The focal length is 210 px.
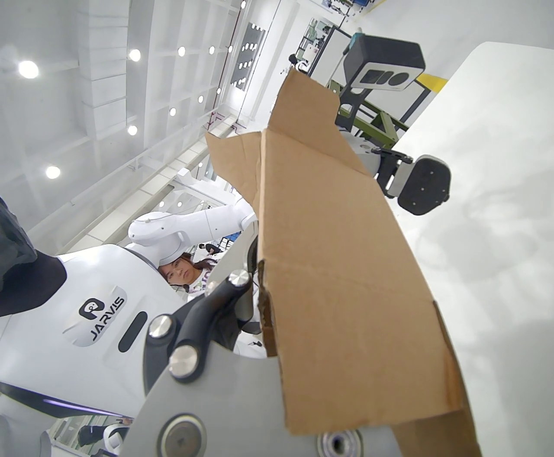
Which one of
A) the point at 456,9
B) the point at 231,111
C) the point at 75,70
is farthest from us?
the point at 231,111

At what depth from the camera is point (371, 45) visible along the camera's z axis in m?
0.169

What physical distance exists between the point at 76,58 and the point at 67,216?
2887 mm

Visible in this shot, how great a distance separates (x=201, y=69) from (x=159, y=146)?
95.84 inches

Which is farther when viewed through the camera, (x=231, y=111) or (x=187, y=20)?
(x=231, y=111)

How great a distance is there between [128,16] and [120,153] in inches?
105.19

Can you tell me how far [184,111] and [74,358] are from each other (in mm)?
6799

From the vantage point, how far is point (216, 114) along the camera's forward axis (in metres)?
6.737

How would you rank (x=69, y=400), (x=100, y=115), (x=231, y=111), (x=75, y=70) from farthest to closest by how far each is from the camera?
(x=231, y=111) → (x=100, y=115) → (x=75, y=70) → (x=69, y=400)

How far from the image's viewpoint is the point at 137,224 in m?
0.507

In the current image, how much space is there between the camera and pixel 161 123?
522.6cm

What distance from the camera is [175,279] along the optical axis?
1.038m

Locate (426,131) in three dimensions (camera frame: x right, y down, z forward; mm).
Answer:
(336, -186, 433)

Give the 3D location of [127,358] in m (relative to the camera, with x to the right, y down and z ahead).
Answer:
(-0.244, 0.238, 0.319)

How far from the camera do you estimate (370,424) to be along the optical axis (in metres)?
0.047

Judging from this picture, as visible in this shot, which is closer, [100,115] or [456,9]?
[456,9]

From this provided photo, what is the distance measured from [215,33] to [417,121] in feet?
22.553

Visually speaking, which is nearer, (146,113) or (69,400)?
(69,400)

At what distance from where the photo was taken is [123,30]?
349.8 cm

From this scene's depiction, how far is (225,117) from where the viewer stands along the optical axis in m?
6.672

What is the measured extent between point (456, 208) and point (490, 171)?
0.223 feet

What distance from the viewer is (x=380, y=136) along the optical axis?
29.91 inches

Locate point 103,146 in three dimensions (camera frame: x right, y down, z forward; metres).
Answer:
(-3.622, -1.466, 4.163)
